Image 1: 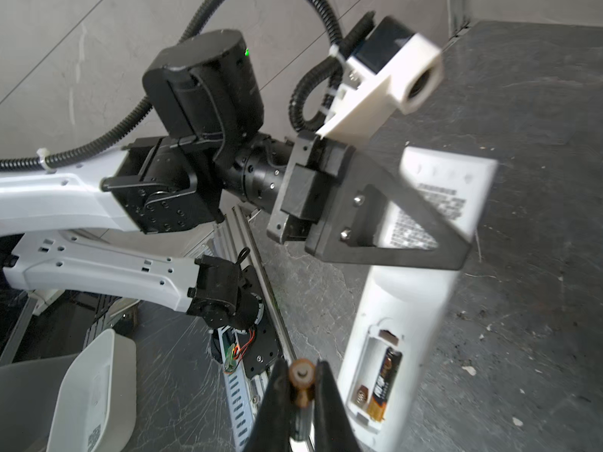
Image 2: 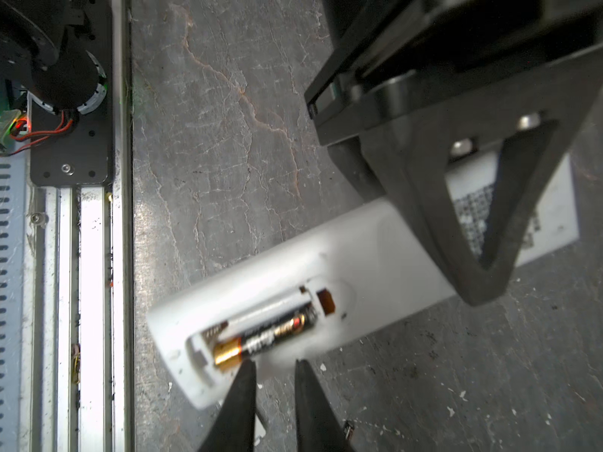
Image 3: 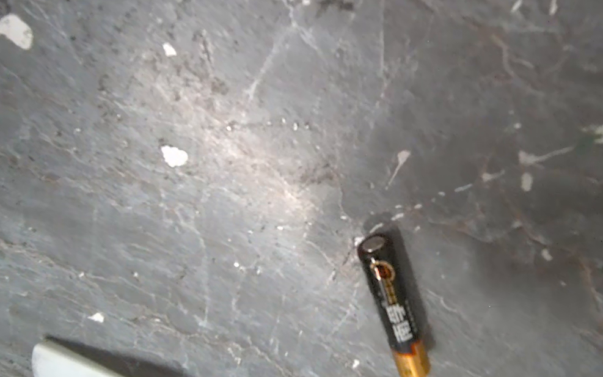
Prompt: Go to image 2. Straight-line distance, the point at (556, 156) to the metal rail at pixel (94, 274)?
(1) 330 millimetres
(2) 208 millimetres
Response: 1

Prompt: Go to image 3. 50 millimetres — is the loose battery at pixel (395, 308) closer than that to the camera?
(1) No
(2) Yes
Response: 1

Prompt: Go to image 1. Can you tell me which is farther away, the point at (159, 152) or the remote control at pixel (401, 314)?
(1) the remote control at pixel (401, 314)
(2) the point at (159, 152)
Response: 2

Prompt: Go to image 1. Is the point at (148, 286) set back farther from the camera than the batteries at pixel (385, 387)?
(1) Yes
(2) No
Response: 1

